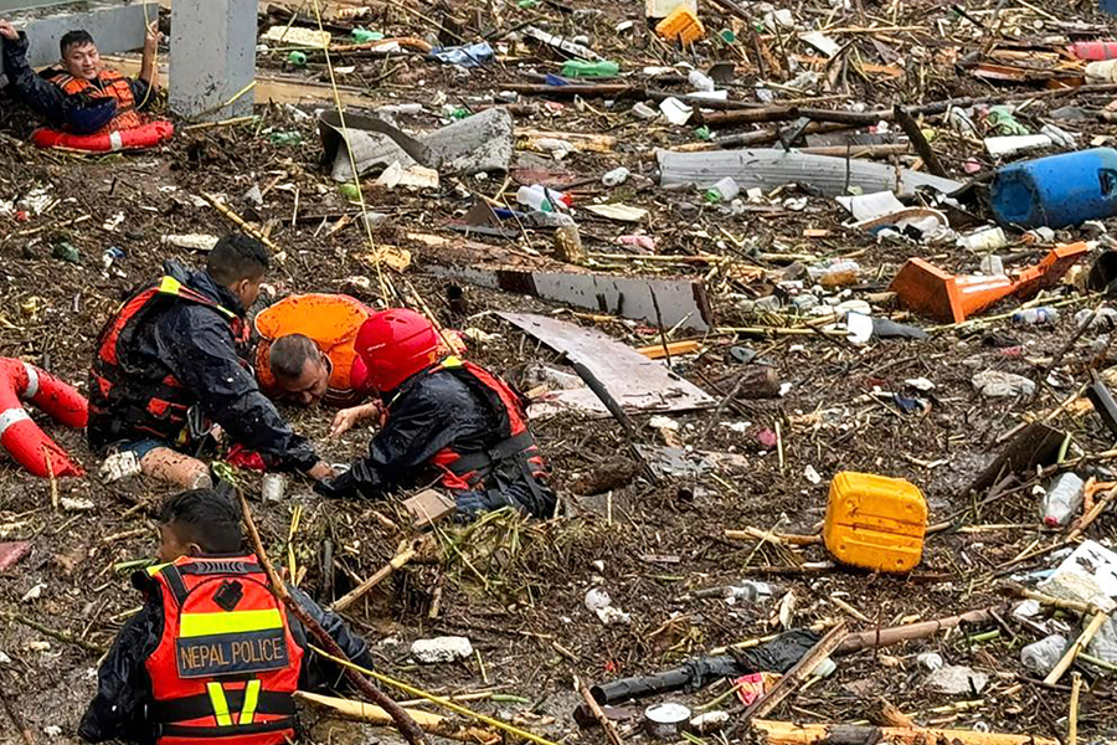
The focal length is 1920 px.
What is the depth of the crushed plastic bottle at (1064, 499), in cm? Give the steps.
Endpoints: (1078, 475), (1046, 525)
Physical size ≈ 23.3 cm
Size in pixels = sqrt((1078 - 1046)^2 + (525 - 475)^2) = 59 px
Distance = focal length * physical size / size in pixels = 1920 * 23.3 / 59 = 758.2 cm
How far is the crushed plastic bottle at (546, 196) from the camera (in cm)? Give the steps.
Endpoints: (517, 191), (569, 208)
Physical size ≈ 34.7 cm
Size in pixels = sqrt((569 - 517)^2 + (208 - 191)^2) = 55 px
Distance = focal length * physical size / size in pixels = 1920 * 34.7 / 55 = 1211.3 cm
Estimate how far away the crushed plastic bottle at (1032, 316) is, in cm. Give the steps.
Endpoints: (1012, 318), (1058, 313)
Physical size ≈ 25.0 cm
Size in pixels = sqrt((1058 - 1012)^2 + (318 - 313)^2) = 46 px
Distance = focal length * physical size / size in pixels = 1920 * 25.0 / 46 = 1043.5 cm
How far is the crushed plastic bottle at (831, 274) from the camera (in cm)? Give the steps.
Endpoints: (807, 274), (862, 270)
Physical size ≈ 31.7 cm
Size in pixels = sqrt((862 - 807)^2 + (274 - 270)^2) = 55 px
Distance = focal length * physical size / size in pixels = 1920 * 31.7 / 55 = 1106.6 cm
